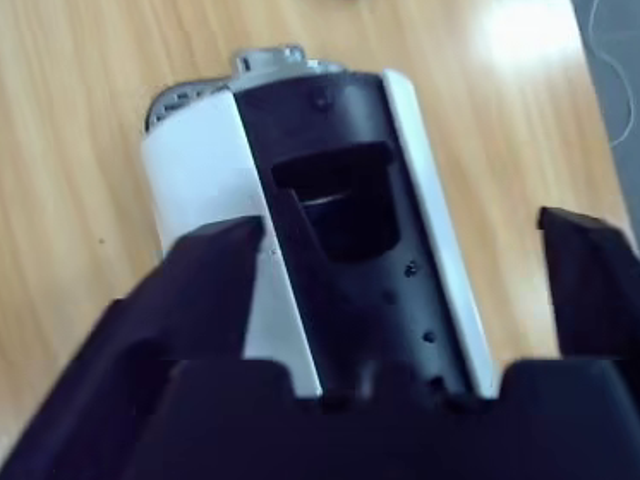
Q1. Estimate how far from the lens the surface at [266, 348] is.
[1] 5cm
[2] 27cm
[3] 16cm
[4] 9cm
A1. 3

Q2. The surface at [223, 57] and the surface at [537, 83]: distance?
[1] 19cm
[2] 28cm
[3] 9cm
[4] 13cm
A2. 2

Q3. Distance to the surface at [537, 83] exceeds distance to the surface at [251, 23] by how much?
[1] 18cm
[2] 7cm
[3] 11cm
A3. 2

